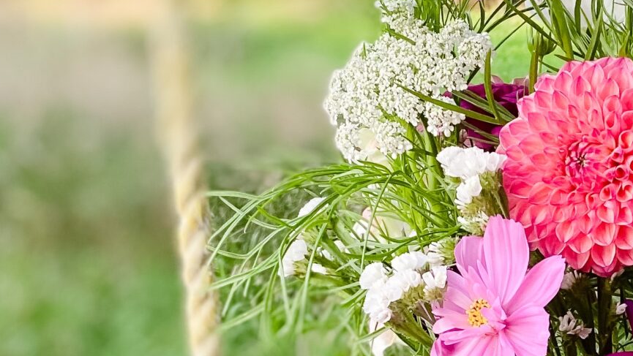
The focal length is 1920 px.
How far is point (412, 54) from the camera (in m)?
0.72
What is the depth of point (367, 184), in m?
0.75
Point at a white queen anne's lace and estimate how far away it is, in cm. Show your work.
Pixel: (402, 84)
Opposite edges: (338, 150), (462, 23)
Span in the image = √((462 − 338)² + (150 − 23)²) = 177 px
Actual span ≈ 6.7 cm
Depth = focal length × actual span / span in the image = 1920 × 6.7 / 177 = 72.7 cm
